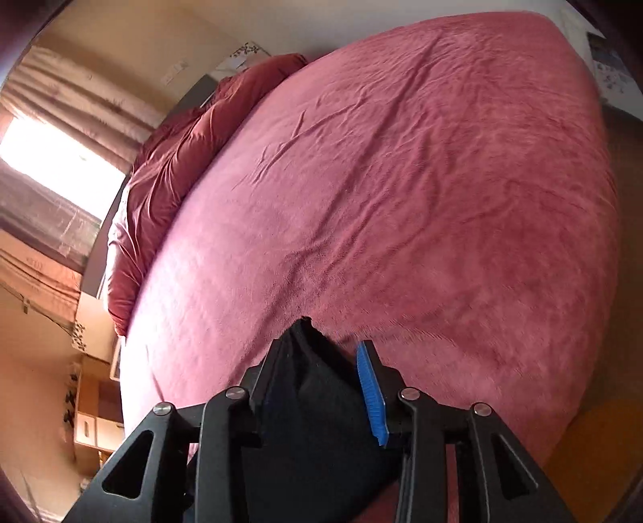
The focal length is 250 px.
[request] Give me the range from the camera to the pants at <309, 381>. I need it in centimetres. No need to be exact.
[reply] 17 cm
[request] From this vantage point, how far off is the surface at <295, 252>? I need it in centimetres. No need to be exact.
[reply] 26 cm
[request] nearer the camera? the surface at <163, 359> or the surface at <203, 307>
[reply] the surface at <203, 307>
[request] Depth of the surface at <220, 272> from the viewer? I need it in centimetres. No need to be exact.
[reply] 37 cm
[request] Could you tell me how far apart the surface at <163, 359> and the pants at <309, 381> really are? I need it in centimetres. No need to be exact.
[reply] 42 cm
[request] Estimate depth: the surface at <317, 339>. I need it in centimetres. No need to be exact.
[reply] 19 cm
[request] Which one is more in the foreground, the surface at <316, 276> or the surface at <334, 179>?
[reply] the surface at <316, 276>
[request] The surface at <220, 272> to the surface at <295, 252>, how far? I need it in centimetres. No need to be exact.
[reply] 17 cm
